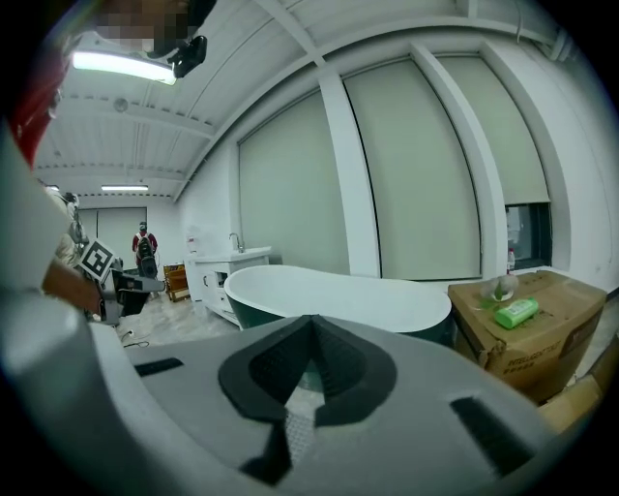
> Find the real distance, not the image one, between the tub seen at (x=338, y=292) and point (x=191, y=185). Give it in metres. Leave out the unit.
3.85
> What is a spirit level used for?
A spirit level is used to check whether a surface is perfectly horizontal or vertical.
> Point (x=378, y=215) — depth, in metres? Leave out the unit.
1.04
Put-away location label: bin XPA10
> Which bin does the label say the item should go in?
The label says it should go in bin XPA10.
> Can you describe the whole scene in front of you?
I'm in a bright white room with a freestanding bathtub, a white cabinet with a sink and tall windows covered by pale shades. A cardboard box with a green item on top stands to the right, and my gripper is at the bottom of the view. People are visible on the left, one of them standing far back in the room.
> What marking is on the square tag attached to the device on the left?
A black-and-white blocky marker pattern
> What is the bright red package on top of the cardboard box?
The package on top of the cardboard box is bright green, not red.
